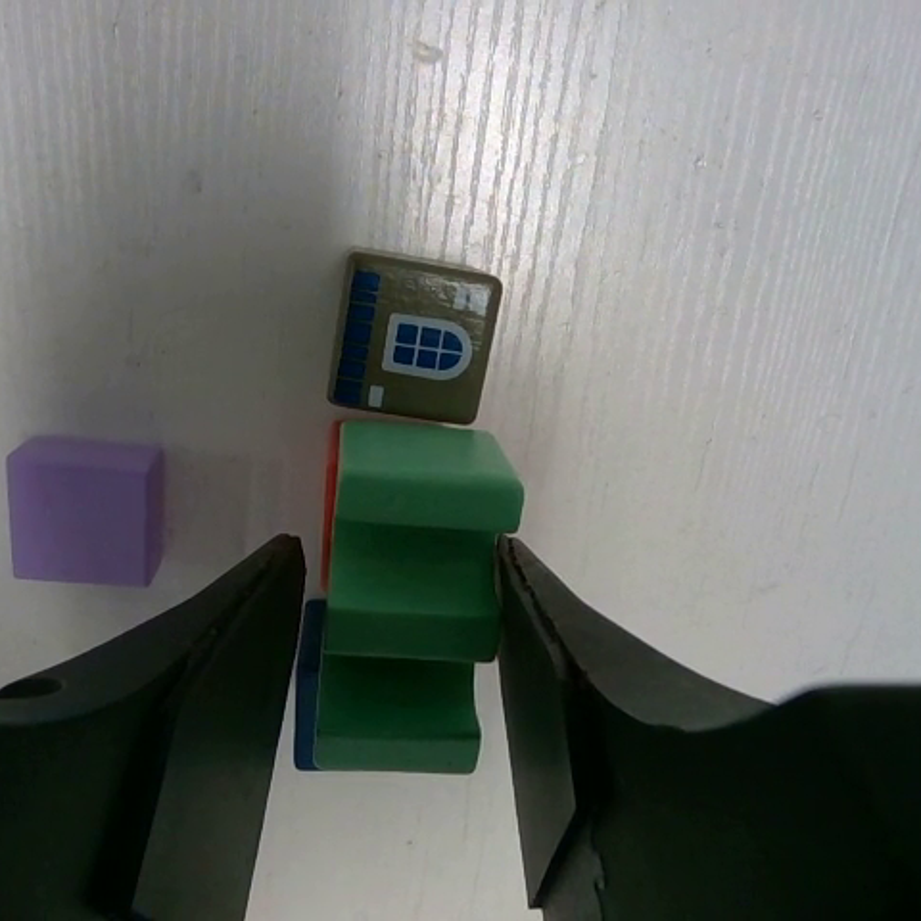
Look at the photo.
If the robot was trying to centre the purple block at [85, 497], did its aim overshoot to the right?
Yes
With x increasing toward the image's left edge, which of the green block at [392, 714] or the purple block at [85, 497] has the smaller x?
The green block
